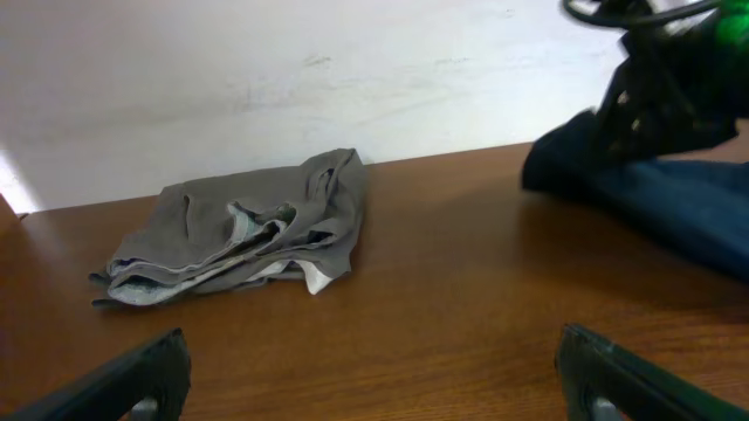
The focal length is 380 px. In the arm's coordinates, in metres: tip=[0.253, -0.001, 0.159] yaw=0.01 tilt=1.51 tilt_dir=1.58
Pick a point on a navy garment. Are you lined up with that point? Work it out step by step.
Navy garment: at (680, 198)
Going straight down, the gripper lands: below the image
Gap right in the image ≈ 0.267 m
Gap up in the image ≈ 0.235 m
Image right, in the arm's axes = (cos(yaw), sin(yaw)) = (cos(0.01), sin(0.01)) = (1.000, 0.010)
Image up, in the arm's axes = (-sin(yaw), cos(yaw)) = (-0.010, 1.000)
Move = gap right × image right + gap up × image up = 0.267 × (1.000, 0.010) + 0.235 × (-0.010, 1.000) = (0.265, 0.238) m
Target = tip + move = (0.253, -0.001) + (0.265, 0.238) = (0.518, 0.237) m
Length of the move = √(0.265² + 0.238²) = 0.356 m
Lined up (within 0.02 m)? 0.356 ≥ 0.02, so no
